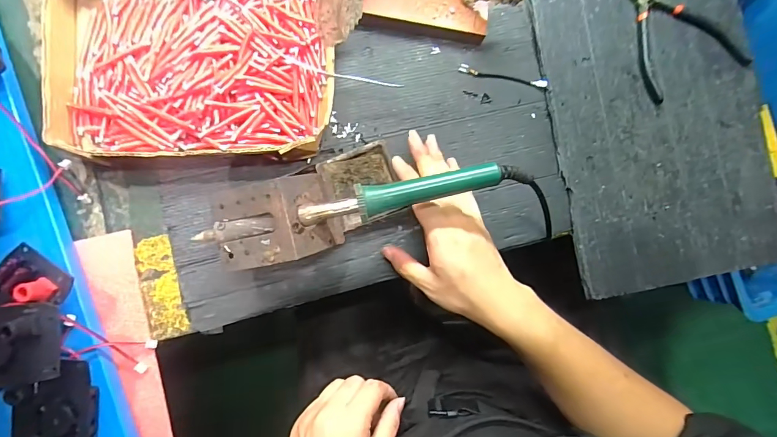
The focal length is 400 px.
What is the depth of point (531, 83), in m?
0.442
